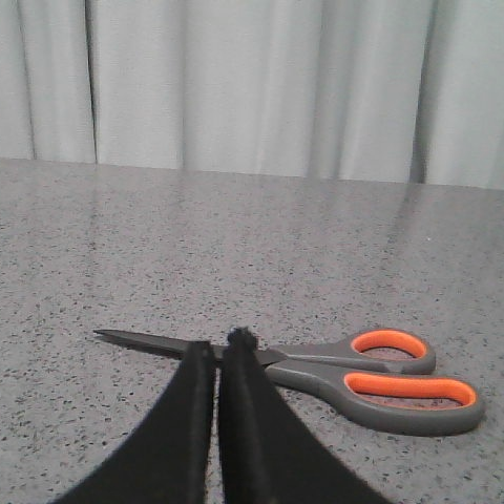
fingers to the scissors forward along the gripper's pointing direction - 12.4 centimetres
the scissors L-R distance from jaws - right: 5.9 centimetres
